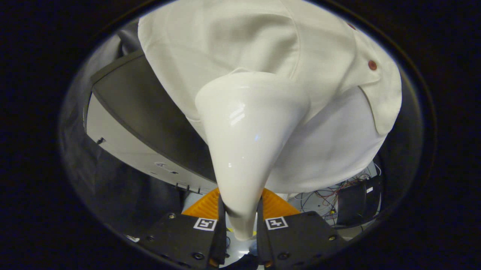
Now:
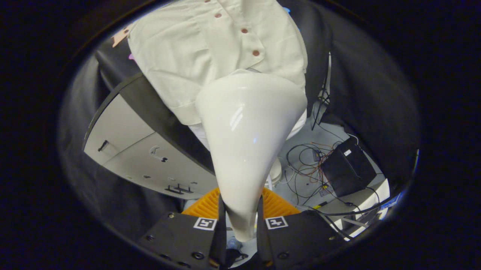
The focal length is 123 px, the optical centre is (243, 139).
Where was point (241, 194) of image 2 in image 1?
moved
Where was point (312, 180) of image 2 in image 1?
[325, 203]
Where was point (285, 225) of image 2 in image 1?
on the gripper
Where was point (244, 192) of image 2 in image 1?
moved
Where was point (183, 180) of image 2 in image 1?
[197, 185]
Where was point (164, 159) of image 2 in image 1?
[177, 173]
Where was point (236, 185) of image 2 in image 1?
moved
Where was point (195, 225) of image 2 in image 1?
on the gripper
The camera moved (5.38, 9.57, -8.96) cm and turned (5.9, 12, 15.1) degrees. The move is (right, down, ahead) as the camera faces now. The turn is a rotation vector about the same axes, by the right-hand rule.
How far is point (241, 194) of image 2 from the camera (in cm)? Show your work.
In image 1: it moved, so can't triangulate
Depth ≈ 9.6 cm
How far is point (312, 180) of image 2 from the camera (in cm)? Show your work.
In image 1: (325, 203)
Lens distortion: too large to triangulate
Depth ≈ 83.6 cm
